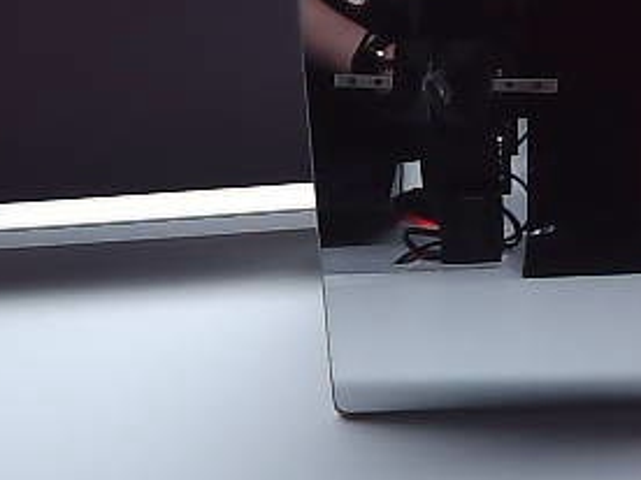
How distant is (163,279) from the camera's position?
2.057ft

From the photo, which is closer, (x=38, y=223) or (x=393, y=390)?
(x=393, y=390)

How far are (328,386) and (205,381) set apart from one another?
0.061 meters

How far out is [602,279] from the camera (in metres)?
0.429

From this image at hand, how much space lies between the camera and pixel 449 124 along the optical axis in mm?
417

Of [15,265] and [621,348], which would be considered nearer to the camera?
[621,348]

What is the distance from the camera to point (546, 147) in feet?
1.365

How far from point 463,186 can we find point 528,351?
0.249 feet

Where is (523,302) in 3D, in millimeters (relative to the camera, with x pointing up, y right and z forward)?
(-26, 84, 435)

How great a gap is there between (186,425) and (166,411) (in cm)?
1.8

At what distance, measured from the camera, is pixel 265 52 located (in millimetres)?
662

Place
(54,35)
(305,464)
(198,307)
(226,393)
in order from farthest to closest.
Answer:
(54,35) → (198,307) → (226,393) → (305,464)

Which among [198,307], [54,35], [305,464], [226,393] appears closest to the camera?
[305,464]

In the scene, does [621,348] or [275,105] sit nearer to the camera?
[621,348]

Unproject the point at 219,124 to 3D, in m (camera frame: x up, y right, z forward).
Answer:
(0.073, -0.064, 0.680)

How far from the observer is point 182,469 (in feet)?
1.414

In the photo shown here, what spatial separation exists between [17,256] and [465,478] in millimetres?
385

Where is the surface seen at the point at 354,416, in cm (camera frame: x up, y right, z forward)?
(-7.7, 1.5, 45.9)

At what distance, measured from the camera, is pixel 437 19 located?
406 millimetres

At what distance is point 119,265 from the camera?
0.654 metres

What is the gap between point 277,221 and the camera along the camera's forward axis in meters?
0.696

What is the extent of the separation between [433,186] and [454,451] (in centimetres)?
10.8

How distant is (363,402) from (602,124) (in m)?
0.151
